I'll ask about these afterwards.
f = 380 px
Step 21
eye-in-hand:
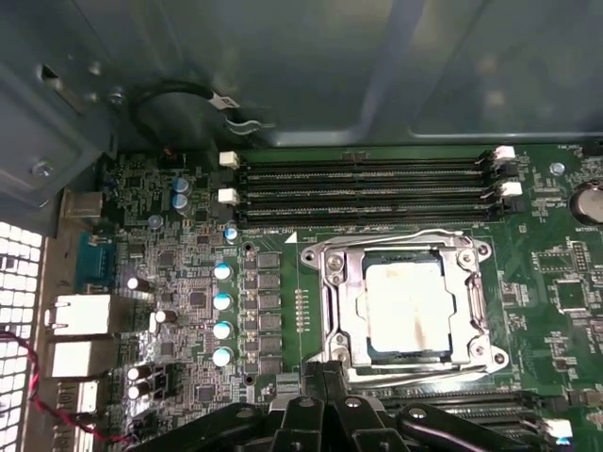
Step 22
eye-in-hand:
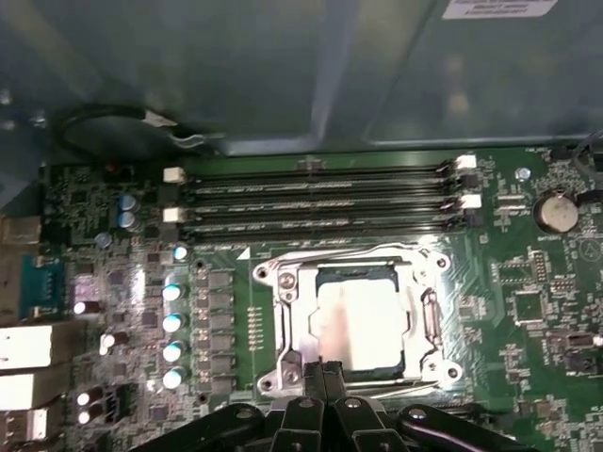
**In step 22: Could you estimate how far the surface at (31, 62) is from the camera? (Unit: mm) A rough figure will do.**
116

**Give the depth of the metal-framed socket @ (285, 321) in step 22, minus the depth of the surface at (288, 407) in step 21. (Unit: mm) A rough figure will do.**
82

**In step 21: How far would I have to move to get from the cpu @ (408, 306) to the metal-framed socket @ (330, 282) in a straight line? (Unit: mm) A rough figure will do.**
41

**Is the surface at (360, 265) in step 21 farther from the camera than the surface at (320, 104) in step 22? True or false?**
true

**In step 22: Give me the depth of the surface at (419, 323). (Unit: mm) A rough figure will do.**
188

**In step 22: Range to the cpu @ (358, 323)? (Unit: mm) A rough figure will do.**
186

